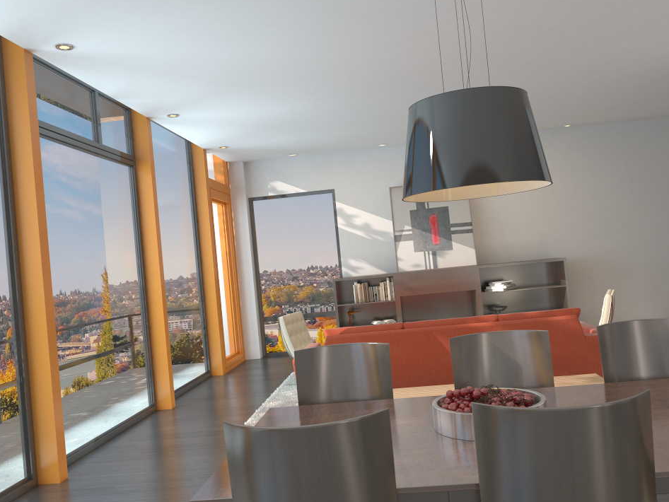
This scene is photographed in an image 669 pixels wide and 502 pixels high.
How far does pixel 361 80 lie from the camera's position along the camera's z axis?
6155mm

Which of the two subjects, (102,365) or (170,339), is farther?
(170,339)

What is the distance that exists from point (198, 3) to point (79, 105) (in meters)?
2.21

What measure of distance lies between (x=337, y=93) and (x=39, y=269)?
342cm

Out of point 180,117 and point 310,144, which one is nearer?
point 180,117

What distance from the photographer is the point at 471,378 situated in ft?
10.1

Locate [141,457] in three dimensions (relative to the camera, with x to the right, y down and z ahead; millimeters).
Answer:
(-1530, 1631, 4986)

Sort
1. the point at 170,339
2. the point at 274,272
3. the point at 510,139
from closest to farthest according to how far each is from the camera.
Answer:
the point at 510,139 < the point at 170,339 < the point at 274,272

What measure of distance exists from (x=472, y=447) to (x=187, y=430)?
413 cm

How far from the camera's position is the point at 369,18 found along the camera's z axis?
4594 mm

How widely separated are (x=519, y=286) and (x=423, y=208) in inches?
73.8

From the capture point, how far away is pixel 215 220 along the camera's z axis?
936 centimetres

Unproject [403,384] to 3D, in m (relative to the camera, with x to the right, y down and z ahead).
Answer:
(0.56, 1.09, 5.11)

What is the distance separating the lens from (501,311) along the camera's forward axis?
923 centimetres

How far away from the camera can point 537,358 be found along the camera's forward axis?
303 centimetres

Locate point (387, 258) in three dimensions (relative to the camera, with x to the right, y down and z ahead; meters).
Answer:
(0.83, 0.12, 9.89)

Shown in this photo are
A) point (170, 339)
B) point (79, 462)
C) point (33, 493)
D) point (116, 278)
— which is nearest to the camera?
point (33, 493)

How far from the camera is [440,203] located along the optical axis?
9.62m

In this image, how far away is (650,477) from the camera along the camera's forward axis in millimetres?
1651

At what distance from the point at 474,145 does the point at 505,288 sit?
7.18m

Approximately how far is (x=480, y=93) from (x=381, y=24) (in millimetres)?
2801

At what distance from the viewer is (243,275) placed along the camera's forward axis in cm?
999

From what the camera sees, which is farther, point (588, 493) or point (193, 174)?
point (193, 174)
